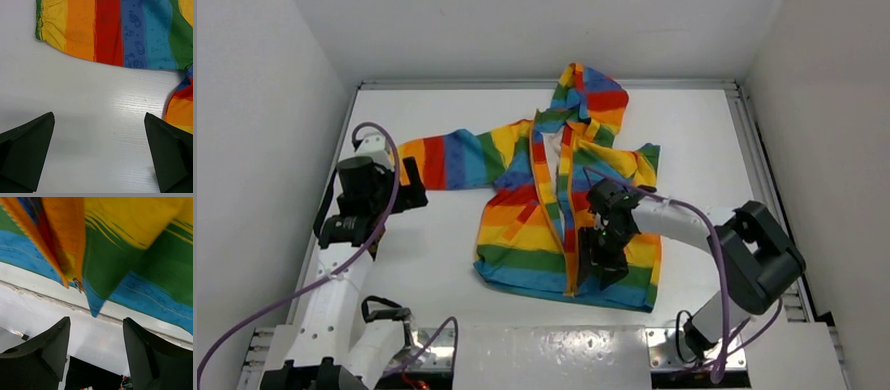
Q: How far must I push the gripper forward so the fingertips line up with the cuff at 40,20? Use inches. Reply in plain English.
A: 8.7 inches in the pointing direction.
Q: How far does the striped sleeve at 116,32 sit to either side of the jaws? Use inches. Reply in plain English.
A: Looks like 1.2 inches to the right.
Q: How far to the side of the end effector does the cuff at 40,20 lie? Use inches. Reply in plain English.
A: 4.6 inches to the left or so.
